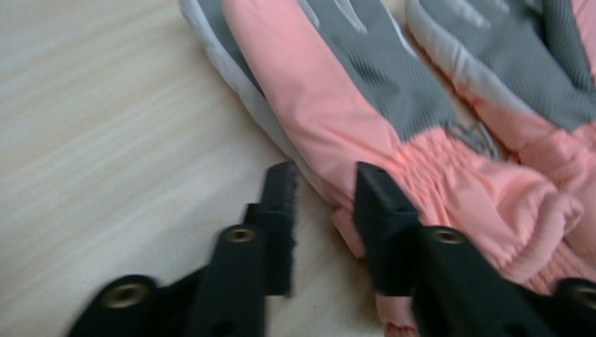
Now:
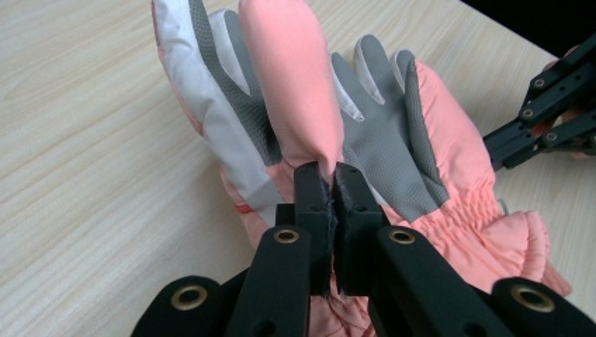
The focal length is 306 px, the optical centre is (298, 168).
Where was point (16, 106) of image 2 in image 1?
out of view
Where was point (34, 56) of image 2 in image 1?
out of view
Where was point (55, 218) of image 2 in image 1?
[136, 81]
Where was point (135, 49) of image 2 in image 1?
out of view
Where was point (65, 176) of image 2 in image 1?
[148, 45]
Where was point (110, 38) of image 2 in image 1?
out of view
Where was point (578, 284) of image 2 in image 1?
out of view
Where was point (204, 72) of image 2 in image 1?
out of view
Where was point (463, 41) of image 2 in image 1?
out of view
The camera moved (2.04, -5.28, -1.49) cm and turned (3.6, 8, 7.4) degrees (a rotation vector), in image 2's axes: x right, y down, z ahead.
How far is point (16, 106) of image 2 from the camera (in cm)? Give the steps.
Match in image 1: out of view, so can't triangulate
Depth ≈ 19.7 cm
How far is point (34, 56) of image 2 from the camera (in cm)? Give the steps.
Match in image 1: out of view, so can't triangulate
Depth ≈ 21.6 cm
